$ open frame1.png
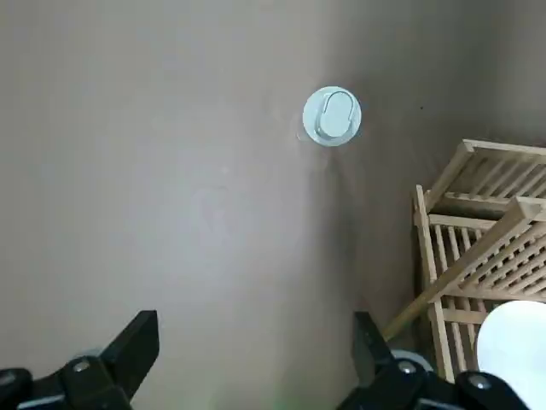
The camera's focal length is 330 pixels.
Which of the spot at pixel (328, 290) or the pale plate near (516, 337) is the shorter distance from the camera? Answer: pale plate near (516, 337)
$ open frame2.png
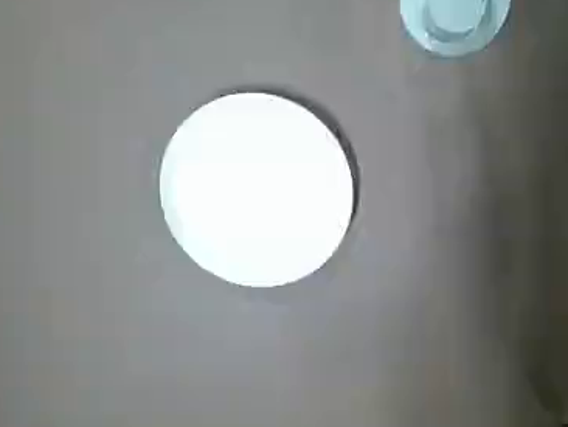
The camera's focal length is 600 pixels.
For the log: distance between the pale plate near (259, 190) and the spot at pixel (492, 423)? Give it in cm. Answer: 34.9
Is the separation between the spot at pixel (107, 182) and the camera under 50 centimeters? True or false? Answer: False.
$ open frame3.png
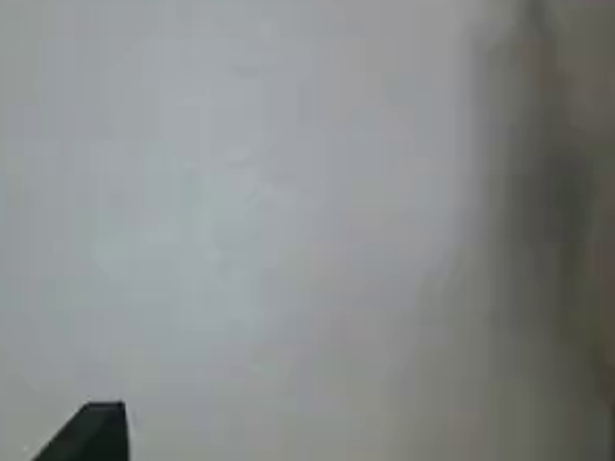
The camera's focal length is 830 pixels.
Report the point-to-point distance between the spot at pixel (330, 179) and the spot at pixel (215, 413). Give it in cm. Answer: 20.7
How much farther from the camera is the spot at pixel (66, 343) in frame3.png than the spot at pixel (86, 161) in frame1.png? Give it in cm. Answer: 8.9
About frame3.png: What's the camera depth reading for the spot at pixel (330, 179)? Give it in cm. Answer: 60.8
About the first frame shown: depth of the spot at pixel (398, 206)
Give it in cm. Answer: 58.2
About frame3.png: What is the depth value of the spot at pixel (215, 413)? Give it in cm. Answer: 66.8
